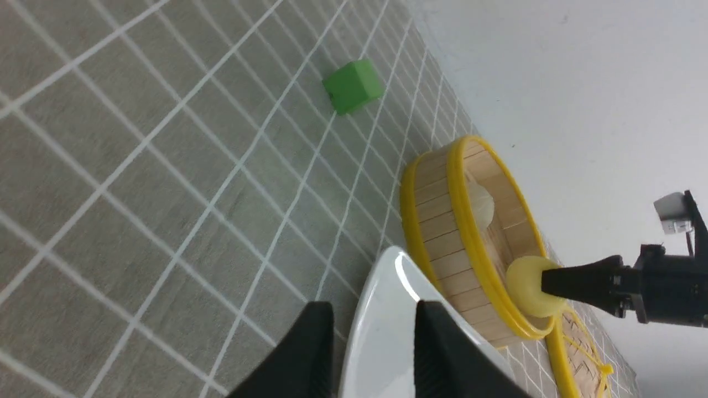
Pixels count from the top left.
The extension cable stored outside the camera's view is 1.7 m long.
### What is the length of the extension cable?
1.7 m

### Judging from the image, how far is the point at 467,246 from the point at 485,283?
3.8 centimeters

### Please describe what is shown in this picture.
A wrist-mounted camera view shows dark gripper fingers above a white dish on a grey surface with a light grid, with a green block, a round yellow-rimmed container holding pale rounded items, and a second black gripper at the right.

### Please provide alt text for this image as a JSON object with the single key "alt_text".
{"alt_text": "Robot wrist view of a white dish, a green block and a round yellow-rimmed container on a grey gridded surface, with a black gripper at the right."}

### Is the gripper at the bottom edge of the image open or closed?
Open

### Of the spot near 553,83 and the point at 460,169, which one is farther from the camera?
the spot near 553,83

